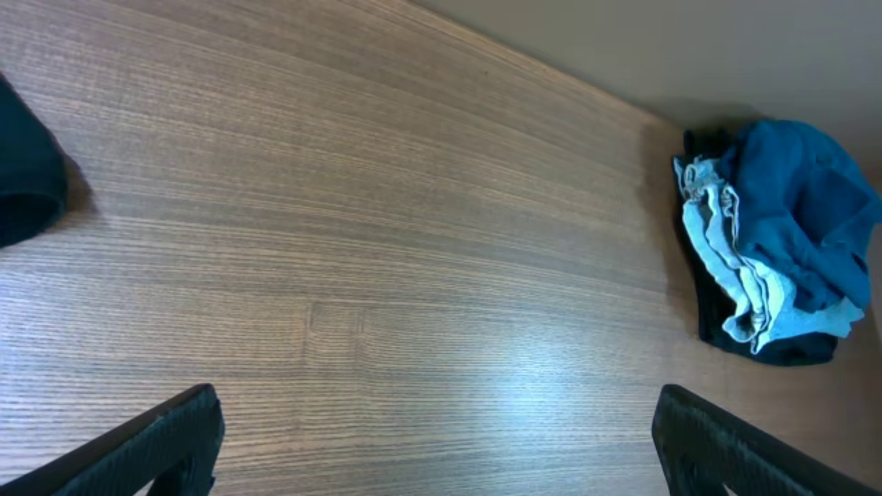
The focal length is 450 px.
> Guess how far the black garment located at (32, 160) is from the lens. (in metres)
0.231 metres
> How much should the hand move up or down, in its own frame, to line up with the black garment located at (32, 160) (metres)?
up by 0.012 metres
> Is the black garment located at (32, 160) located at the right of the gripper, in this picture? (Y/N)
N
